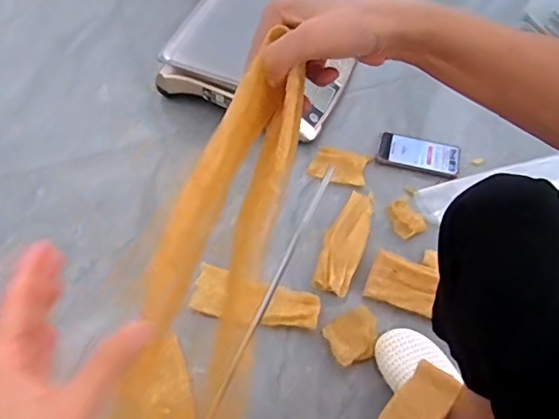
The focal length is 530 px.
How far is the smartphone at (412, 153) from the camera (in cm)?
105.3
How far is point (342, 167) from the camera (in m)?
0.997
